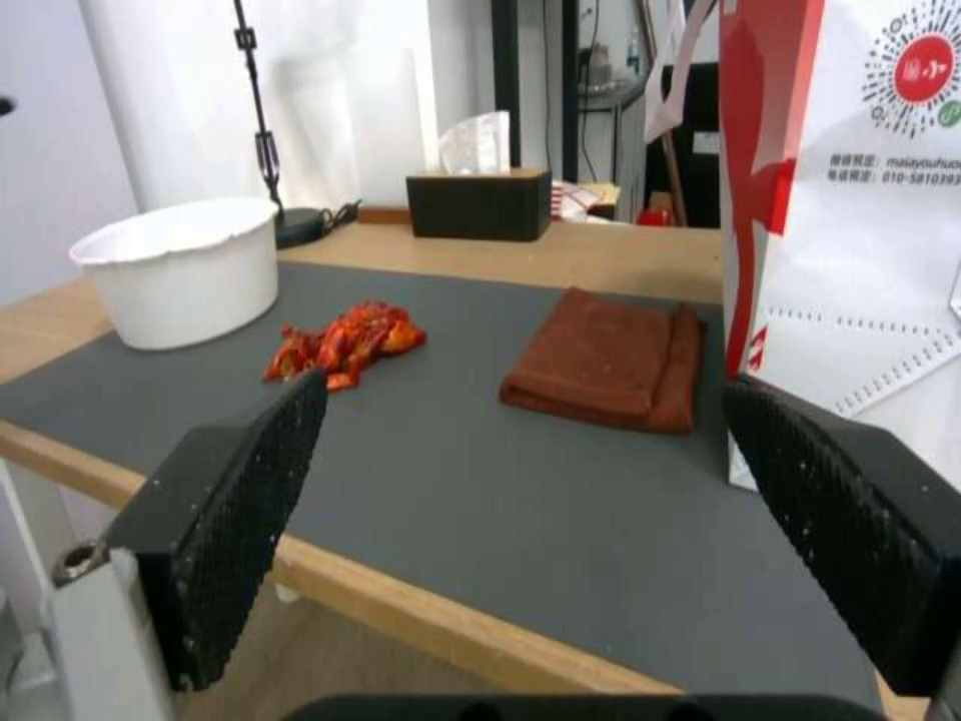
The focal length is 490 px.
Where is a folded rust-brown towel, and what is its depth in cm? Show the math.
Location: (606, 362)
Edge pixels: (526, 347), (699, 373)
Span in pixels = √((699 − 526)² + (373 − 347)²) = 175 px
True span ≈ 15.3 cm
Distance = focal length × true span ÷ span in pixels = 490 × 15.3 ÷ 175 = 42.8 cm
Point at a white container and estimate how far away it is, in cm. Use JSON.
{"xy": [180, 265], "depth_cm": 53.9}
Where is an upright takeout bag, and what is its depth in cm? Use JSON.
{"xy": [860, 231], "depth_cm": 26.0}
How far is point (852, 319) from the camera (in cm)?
27.1
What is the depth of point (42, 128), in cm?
107.4
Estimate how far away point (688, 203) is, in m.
2.546
